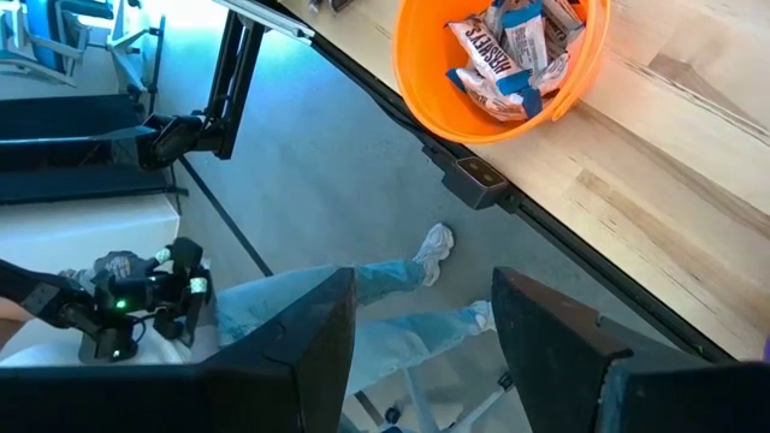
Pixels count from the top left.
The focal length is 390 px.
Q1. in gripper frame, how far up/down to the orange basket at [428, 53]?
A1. 6.9 centimeters up.

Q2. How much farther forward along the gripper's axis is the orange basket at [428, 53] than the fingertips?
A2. 26.2 centimeters.

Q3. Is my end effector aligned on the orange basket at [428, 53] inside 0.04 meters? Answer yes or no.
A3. No.

